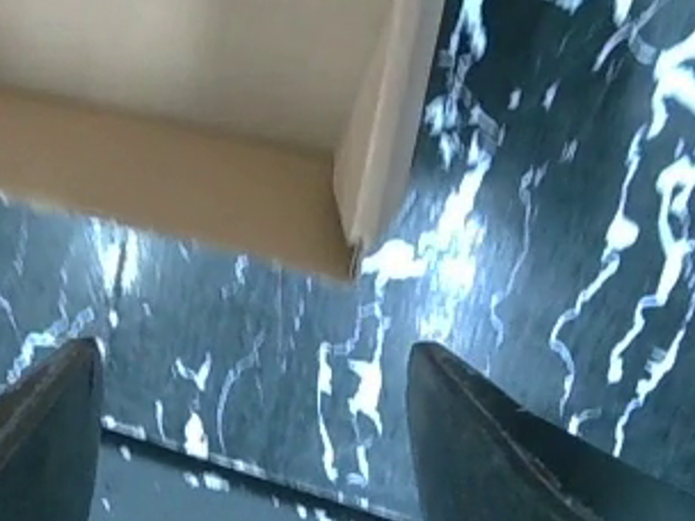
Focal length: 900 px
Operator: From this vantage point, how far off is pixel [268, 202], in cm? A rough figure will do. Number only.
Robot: 21
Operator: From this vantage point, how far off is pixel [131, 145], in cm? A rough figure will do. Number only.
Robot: 23
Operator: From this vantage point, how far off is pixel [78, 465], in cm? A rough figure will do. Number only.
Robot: 13
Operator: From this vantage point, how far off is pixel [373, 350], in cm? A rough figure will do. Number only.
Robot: 25
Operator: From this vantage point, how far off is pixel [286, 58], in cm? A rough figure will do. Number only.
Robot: 23
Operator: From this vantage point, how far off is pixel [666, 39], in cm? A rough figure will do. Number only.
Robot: 21
